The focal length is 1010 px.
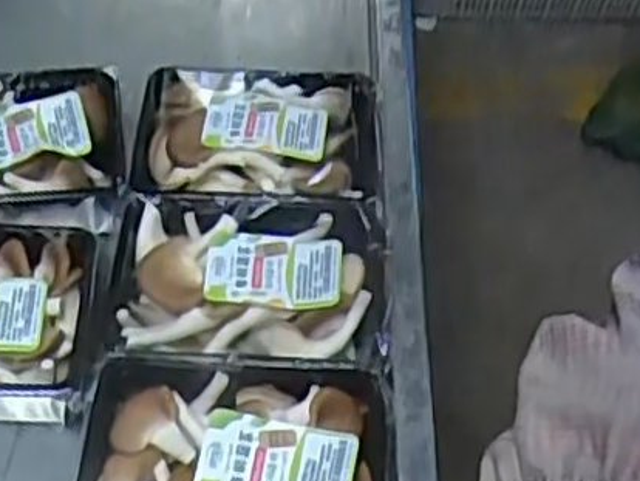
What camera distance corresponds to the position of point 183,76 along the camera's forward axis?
0.728 metres

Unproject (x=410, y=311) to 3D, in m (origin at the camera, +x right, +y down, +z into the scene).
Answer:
(0.055, 0.044, 0.619)

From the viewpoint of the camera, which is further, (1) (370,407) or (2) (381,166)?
(2) (381,166)

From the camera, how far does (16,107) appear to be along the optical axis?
691 mm

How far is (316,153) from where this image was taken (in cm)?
68.3

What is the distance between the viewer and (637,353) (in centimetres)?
34.5

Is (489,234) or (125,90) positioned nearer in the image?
(125,90)

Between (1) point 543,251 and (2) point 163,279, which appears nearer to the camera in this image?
(2) point 163,279

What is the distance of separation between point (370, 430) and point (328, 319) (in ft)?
0.239

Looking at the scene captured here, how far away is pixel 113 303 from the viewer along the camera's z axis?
0.601 metres

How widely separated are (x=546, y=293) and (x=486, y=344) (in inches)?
6.28

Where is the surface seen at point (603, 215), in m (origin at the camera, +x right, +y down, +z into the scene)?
(0.451, -0.039, 1.643)

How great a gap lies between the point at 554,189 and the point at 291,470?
1274mm

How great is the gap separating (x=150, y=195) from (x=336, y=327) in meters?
0.156

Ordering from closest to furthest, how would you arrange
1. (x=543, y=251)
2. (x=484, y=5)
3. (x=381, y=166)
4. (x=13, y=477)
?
(x=13, y=477) < (x=381, y=166) < (x=543, y=251) < (x=484, y=5)

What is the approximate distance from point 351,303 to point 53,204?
0.685ft

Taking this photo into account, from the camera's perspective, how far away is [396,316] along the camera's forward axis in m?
0.611

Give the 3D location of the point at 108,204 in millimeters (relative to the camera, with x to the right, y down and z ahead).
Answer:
(-140, -24, 664)

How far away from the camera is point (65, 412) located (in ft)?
1.875

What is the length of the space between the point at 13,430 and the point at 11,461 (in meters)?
0.019

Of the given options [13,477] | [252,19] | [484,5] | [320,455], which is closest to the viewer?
[320,455]

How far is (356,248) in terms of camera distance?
0.628 metres

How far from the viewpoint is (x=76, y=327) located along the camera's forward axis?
601 mm
